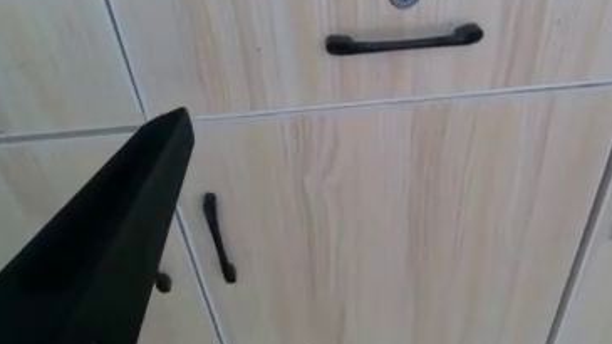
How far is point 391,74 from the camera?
49.2 cm

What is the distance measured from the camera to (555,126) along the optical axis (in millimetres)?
553

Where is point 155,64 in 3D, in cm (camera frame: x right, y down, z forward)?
(-12.4, -8.9, 47.1)

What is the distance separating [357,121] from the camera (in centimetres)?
52.9

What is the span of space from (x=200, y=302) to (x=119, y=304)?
2.092 ft

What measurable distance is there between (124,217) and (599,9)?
492 mm

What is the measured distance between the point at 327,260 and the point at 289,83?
0.861ft

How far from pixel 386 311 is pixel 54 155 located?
1.458 ft

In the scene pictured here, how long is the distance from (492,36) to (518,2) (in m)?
0.037

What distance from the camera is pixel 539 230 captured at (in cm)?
66.2

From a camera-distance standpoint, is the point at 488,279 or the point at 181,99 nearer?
the point at 181,99

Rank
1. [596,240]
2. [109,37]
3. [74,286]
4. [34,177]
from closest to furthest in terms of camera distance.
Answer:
[74,286]
[109,37]
[34,177]
[596,240]

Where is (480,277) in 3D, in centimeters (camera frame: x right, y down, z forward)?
(23.0, 14.0, 71.5)

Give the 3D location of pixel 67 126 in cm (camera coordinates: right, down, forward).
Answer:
(-20.9, -4.1, 51.2)

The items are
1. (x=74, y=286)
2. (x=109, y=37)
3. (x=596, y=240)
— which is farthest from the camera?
(x=596, y=240)

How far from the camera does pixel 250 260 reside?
659 mm

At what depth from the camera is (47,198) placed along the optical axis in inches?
22.57

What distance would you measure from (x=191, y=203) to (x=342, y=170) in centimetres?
15.9

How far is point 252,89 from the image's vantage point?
0.493 m

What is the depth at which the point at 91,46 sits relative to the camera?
45.7 cm

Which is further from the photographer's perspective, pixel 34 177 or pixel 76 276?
pixel 34 177

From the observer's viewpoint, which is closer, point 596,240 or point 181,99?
point 181,99

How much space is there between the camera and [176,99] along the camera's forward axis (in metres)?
0.496
